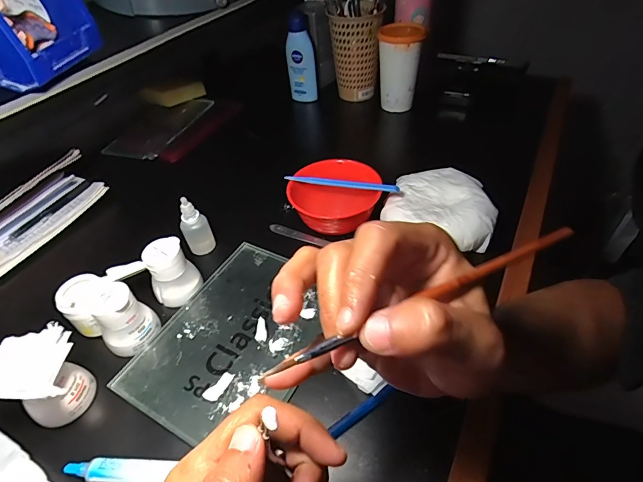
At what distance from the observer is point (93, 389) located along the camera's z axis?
0.339 metres

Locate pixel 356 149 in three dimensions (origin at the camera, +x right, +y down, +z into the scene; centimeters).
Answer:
(7.0, -18.2, 76.1)

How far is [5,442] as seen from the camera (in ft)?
1.033

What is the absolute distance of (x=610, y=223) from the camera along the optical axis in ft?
3.049

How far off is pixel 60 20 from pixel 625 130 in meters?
1.004

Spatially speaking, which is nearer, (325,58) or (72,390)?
(72,390)

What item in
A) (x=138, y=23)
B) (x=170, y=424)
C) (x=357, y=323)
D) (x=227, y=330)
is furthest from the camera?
(x=138, y=23)

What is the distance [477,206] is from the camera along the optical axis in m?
0.415

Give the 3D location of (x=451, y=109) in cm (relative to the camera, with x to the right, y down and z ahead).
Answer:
(23.3, -23.5, 68.2)

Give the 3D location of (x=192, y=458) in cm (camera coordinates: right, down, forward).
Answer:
(-5.6, 9.5, 16.5)

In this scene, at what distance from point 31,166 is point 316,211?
0.440m

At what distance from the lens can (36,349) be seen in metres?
0.300

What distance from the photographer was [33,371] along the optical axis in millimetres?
288

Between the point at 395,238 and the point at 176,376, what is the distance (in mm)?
271

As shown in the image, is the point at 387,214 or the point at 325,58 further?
the point at 325,58

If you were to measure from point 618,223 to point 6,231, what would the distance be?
120.4cm

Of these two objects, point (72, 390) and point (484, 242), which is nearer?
point (72, 390)

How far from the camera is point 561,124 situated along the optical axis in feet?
2.553

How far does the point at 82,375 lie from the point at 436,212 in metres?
0.381

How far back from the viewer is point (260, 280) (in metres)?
0.419

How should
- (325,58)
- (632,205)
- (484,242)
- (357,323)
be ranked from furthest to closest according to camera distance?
(632,205) → (325,58) → (484,242) → (357,323)

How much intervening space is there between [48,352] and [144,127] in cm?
51.6

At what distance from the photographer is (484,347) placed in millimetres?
156
